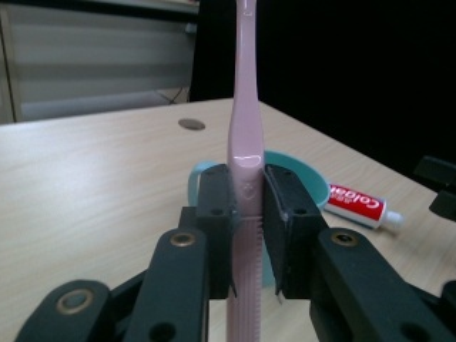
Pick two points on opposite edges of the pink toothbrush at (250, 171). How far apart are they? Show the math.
Physical size ≈ 1.0 cm
Opposite edges: (230, 171), (262, 171)
Size in the image = 262 - 230 = 32 px
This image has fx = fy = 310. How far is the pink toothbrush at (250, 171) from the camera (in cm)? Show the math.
Distance from the camera = focal length × physical size / size in the image = 310 × 1.0 / 32 = 9.7 cm
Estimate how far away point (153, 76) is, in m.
1.734
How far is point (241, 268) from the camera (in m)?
0.098
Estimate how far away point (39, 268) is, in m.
0.250
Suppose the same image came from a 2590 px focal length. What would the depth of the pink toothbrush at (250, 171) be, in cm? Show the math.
Distance from the camera = focal length × physical size / size in the image = 2590 × 1.0 / 32 = 80.9 cm
